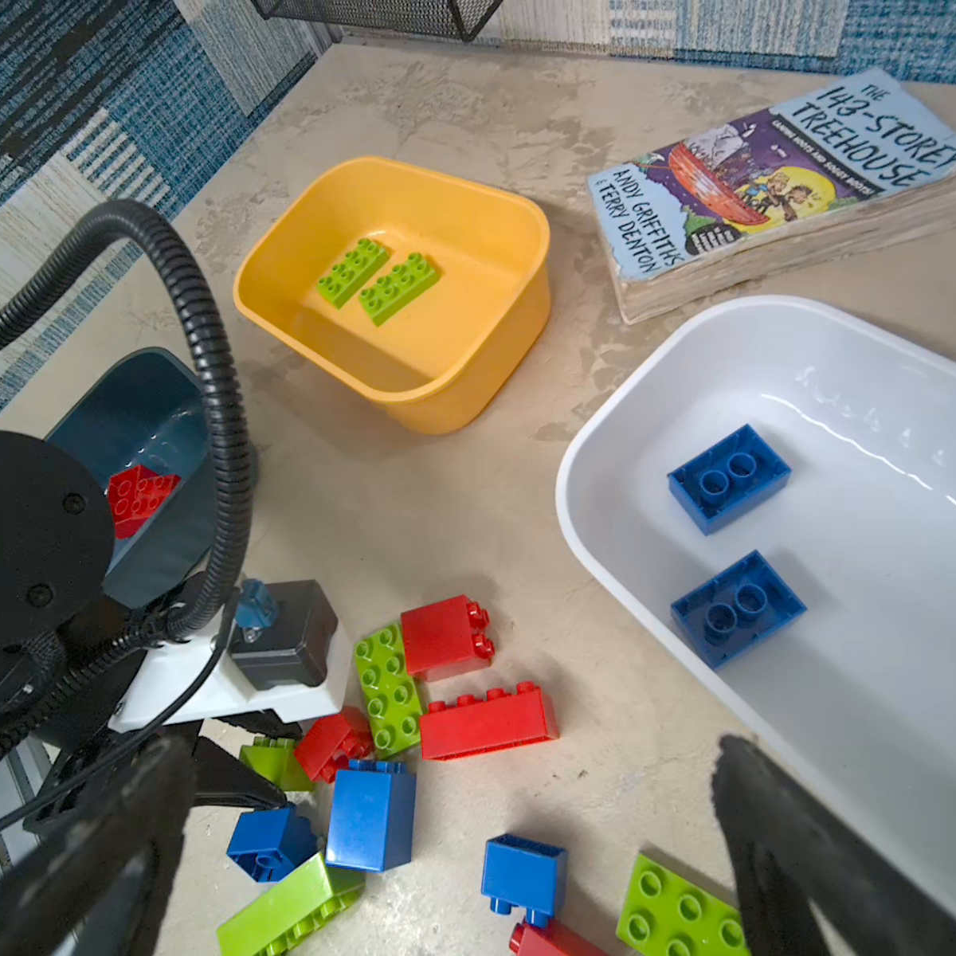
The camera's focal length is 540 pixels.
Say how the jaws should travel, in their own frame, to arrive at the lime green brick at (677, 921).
9.5 cm to the right, 17.4 cm down and 6.4 cm forward.
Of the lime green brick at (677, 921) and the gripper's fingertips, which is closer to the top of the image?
The gripper's fingertips.
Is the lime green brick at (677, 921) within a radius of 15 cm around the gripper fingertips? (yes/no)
No.
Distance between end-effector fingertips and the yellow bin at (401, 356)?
36.8 cm.
